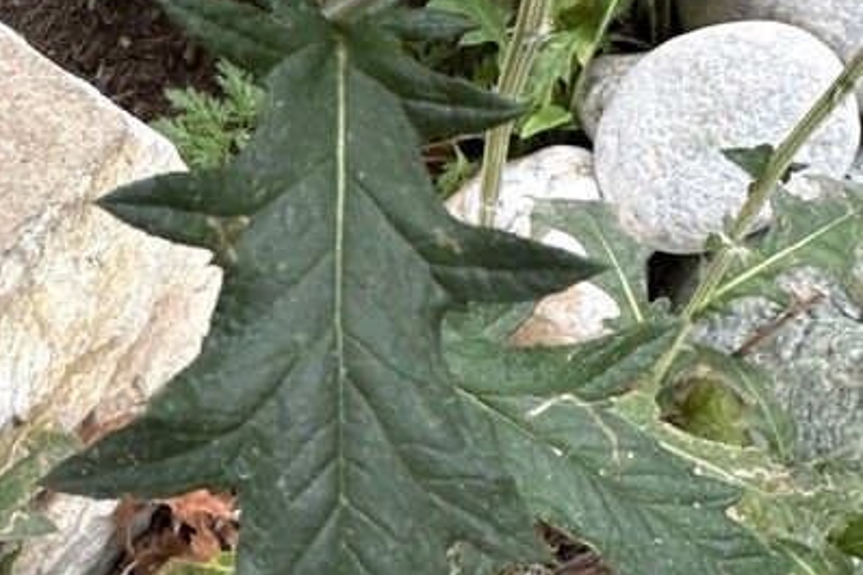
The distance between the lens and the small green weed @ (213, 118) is 73.4 centimetres.
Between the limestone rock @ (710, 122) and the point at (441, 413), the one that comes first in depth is the point at (441, 413).
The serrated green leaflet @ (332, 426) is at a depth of 41.6 centimetres.
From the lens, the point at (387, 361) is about 41.6 centimetres away.
